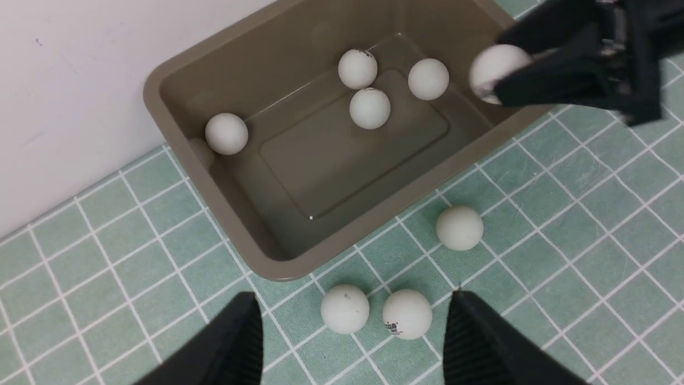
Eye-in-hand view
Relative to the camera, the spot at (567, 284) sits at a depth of 44.0 cm.
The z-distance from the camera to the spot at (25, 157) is 42.0 cm.
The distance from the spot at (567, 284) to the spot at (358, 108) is 24.6 cm.
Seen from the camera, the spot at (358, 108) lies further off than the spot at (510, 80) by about 15.0 cm.
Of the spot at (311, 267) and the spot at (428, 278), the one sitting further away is the spot at (428, 278).
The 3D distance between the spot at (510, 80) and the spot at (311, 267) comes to 18.6 cm.
